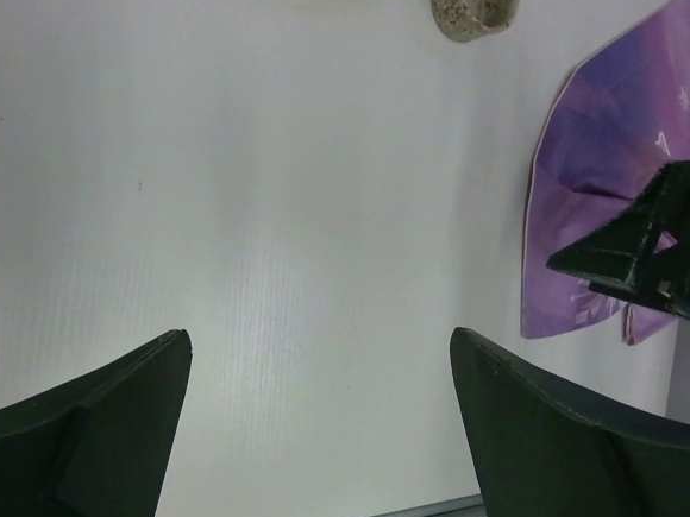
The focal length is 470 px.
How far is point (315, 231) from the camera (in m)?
0.38
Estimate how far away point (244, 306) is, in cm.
35.3
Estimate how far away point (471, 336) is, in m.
0.13
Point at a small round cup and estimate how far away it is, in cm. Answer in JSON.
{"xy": [466, 17], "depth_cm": 39.7}
